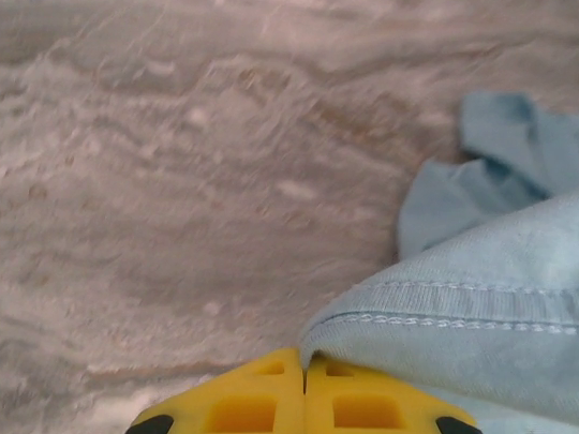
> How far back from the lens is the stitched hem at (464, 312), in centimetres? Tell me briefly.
7.9 cm, roughly.
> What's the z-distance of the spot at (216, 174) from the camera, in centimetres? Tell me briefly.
Estimated at 34.5 cm.
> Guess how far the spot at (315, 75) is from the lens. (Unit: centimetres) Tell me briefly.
Roughly 40.2 cm.
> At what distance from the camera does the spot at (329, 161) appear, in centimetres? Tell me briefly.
Looks like 35.8 cm.
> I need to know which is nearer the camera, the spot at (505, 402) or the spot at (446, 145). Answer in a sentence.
The spot at (505, 402) is closer to the camera.
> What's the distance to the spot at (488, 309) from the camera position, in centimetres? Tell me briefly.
Somewhere near 8.0 cm.
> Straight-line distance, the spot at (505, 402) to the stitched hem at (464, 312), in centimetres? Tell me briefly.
2.0 cm
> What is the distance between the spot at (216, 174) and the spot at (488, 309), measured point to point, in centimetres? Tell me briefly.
~28.7 cm
